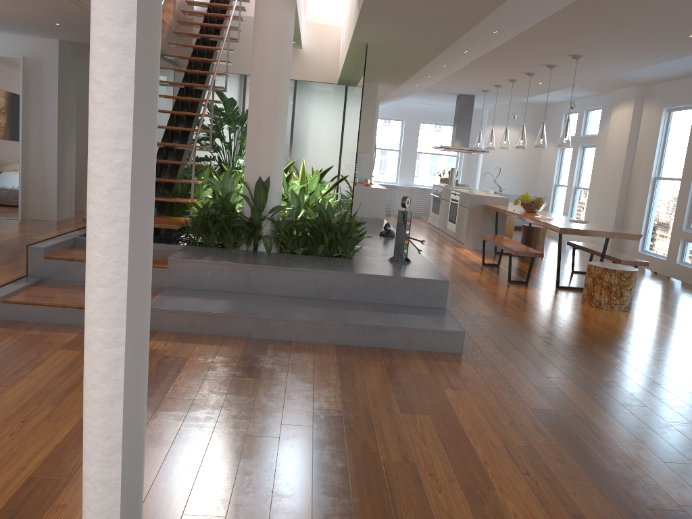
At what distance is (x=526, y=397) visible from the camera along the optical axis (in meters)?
3.32

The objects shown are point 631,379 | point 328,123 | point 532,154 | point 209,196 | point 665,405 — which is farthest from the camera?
point 532,154

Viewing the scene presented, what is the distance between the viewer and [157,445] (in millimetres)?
2420

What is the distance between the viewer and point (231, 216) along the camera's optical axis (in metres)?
4.90

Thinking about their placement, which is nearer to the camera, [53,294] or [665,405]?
[665,405]

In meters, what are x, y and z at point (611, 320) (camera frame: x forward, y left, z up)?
(5.34, -2.37, -0.54)

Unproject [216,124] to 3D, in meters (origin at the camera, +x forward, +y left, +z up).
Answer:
(8.13, 1.76, 1.83)

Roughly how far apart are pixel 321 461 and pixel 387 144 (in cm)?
1190

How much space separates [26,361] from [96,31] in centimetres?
274

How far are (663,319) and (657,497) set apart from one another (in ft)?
11.9

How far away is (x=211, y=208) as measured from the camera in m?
5.05

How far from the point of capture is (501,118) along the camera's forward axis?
13109 millimetres

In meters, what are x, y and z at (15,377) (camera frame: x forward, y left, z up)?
(2.95, 1.63, -0.58)

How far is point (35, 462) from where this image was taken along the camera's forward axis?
2.22 m

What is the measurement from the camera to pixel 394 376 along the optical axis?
3457mm

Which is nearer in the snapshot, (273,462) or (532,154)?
(273,462)

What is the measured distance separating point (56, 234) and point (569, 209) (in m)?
9.02

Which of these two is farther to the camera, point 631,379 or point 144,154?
point 631,379

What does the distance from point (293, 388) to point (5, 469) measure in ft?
4.48

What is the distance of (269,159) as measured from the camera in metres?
4.92

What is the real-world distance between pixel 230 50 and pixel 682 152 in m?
6.28

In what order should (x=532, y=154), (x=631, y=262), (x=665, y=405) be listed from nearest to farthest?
(x=665, y=405), (x=631, y=262), (x=532, y=154)

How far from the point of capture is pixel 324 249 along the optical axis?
493cm
